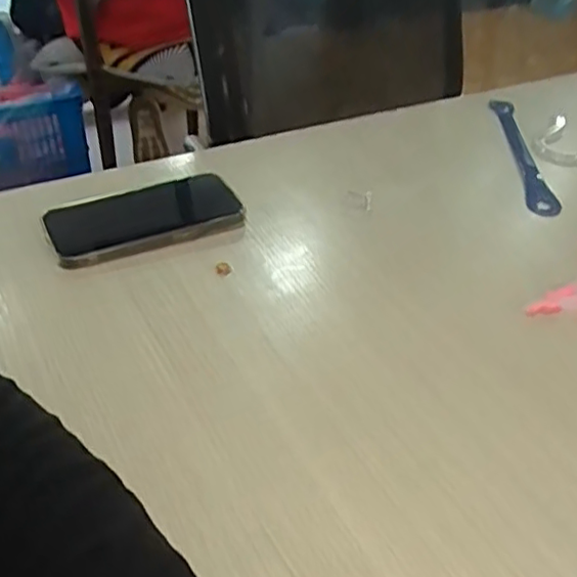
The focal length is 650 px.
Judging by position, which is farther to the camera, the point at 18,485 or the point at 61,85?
the point at 61,85

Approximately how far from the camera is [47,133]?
1293 mm

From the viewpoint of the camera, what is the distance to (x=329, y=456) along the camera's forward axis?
1.167 feet

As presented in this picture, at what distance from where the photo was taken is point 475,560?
311mm

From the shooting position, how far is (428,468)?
0.35 m

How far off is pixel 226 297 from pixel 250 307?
1.7 cm

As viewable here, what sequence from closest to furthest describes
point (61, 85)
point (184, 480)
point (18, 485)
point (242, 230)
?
1. point (18, 485)
2. point (184, 480)
3. point (242, 230)
4. point (61, 85)

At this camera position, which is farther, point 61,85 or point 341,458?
point 61,85

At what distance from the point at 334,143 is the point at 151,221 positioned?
166mm

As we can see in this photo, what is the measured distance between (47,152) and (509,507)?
1.23 metres

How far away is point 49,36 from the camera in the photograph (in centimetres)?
117.1

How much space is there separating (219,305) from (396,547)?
0.627 ft

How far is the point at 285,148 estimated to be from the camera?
556mm

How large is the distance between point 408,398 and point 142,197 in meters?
0.26

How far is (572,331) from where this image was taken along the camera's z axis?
43.3 cm

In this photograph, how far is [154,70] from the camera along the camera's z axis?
1262 mm

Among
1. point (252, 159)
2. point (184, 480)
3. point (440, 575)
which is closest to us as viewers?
point (440, 575)

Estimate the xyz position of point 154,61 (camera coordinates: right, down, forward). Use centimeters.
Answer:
(-24.6, -41.9, 122.4)

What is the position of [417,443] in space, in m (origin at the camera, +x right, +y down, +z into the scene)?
(0.071, 0.086, 0.358)

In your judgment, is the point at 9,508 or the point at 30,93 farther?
the point at 30,93

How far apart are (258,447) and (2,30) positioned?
1167 mm

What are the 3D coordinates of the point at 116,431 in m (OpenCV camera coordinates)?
(-0.095, 0.079, 0.367)

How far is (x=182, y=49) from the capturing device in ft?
3.88
